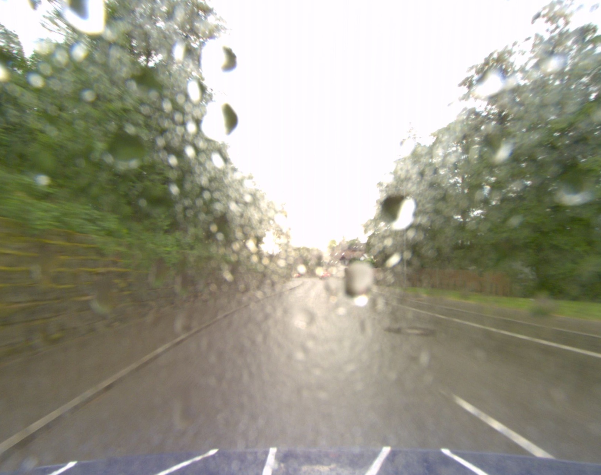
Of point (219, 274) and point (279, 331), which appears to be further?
point (219, 274)

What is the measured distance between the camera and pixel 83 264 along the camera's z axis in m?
8.49

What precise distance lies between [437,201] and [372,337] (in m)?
30.1

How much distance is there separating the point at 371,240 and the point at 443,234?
32.3 ft

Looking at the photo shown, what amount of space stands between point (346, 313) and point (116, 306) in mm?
9628

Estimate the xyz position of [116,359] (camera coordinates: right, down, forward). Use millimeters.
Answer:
(-3572, 2337, 5946)

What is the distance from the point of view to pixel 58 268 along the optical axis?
24.6 ft

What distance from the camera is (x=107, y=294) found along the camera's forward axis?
29.5ft

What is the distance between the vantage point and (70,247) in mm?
8428

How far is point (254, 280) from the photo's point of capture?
94.7 feet

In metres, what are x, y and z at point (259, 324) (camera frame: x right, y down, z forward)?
(-1.42, 2.93, 10.93)

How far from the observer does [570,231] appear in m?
17.6

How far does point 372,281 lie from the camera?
1901 inches

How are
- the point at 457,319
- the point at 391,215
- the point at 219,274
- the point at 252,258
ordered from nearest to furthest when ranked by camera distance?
the point at 457,319, the point at 219,274, the point at 252,258, the point at 391,215

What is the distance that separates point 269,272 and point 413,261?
1518 centimetres

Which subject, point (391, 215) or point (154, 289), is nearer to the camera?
point (154, 289)

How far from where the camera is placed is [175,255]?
14.8 metres

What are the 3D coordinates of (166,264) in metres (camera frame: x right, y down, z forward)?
(-5.54, 1.13, 13.34)

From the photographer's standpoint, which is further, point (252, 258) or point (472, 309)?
point (252, 258)

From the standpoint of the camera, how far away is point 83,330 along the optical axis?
7.53 meters

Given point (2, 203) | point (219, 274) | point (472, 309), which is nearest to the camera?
point (2, 203)

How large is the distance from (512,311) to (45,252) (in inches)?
637

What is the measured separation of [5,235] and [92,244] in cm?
257
